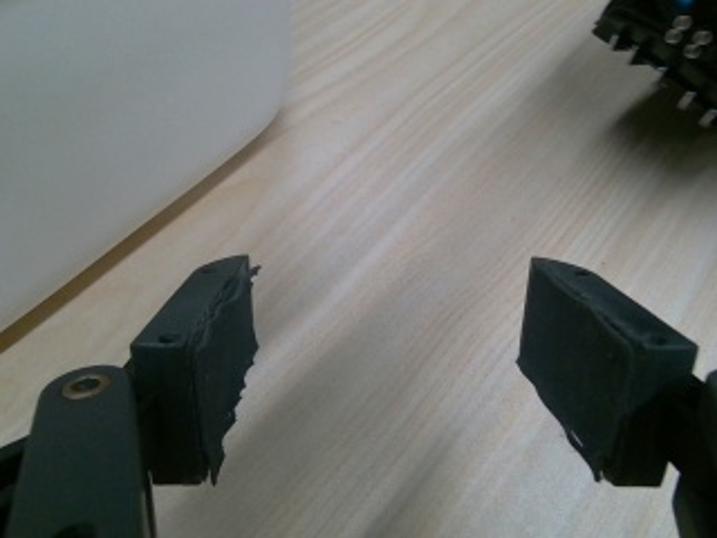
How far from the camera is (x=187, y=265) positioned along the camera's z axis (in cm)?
14.9

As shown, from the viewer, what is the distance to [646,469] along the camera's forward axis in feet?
0.24

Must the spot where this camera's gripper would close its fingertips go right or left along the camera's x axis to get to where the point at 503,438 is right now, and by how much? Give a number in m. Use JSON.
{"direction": "right", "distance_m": 0.030}

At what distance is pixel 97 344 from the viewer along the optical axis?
134mm

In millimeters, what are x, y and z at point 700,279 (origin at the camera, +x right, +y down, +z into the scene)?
(110, 3, 158)

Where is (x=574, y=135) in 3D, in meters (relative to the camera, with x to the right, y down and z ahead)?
(0.085, -0.052, 0.192)

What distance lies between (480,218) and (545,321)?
81 millimetres

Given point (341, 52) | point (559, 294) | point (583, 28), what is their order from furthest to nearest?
1. point (583, 28)
2. point (341, 52)
3. point (559, 294)

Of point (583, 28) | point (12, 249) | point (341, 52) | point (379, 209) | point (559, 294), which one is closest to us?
point (559, 294)

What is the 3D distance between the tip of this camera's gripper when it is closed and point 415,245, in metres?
0.05

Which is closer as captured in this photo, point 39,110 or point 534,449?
point 39,110

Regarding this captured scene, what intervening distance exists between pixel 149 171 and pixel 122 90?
0.03 metres

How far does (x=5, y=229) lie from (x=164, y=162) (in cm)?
4.5

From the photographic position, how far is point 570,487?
0.12m

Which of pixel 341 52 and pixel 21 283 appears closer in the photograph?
pixel 21 283

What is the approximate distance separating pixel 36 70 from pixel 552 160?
163 mm

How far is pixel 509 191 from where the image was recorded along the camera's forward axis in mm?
174

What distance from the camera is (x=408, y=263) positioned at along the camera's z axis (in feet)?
0.51

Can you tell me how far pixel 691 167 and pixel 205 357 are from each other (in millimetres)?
195

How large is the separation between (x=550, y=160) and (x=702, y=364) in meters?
0.09

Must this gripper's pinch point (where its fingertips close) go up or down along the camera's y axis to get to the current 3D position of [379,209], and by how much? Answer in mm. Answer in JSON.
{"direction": "up", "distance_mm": 28}

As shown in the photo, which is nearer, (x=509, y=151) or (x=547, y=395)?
(x=547, y=395)

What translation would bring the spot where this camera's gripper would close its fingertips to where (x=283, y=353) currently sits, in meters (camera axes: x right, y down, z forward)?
(-0.028, 0.016, 0.022)

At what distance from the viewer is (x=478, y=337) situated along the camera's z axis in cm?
14.2

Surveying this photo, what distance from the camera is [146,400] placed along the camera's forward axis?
68 mm

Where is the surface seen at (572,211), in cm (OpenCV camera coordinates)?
(7.5, -2.0, 17.0)

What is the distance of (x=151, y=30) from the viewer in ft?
0.38
